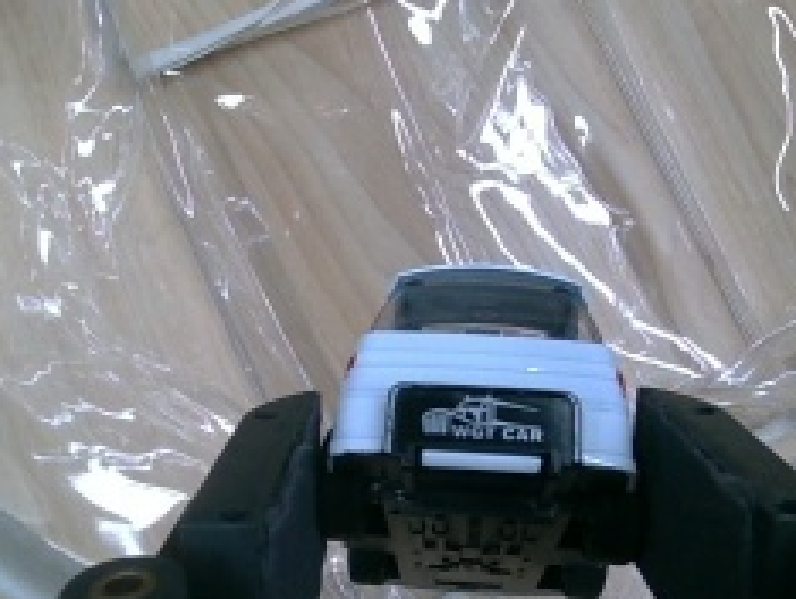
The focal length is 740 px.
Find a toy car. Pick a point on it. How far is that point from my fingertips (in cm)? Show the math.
Where the fingertips would meet: pixel (475, 437), depth ≈ 11.2 cm
Toy car: pixel (481, 440), depth ≈ 9.2 cm
Ahead = object depth - fingertip depth = 9.2 - 11.2 = -2.0 cm
Right of the fingertips ≈ -0.1 cm
Down from the fingertips ≈ -0.1 cm
Distance = √(ahead² + right² + down²) = √((-2.0)² + (-0.1)² + (-0.1)²) = 2.0 cm
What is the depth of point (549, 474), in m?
0.091
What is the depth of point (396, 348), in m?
0.105
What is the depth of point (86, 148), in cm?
28.9
